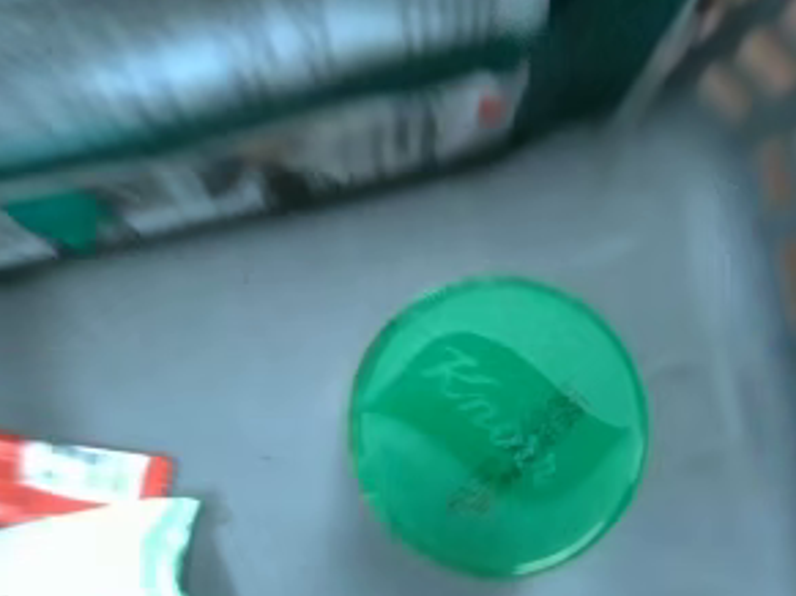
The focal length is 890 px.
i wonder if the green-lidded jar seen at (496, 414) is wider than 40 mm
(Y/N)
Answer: Y
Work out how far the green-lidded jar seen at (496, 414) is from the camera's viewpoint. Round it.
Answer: 19 cm
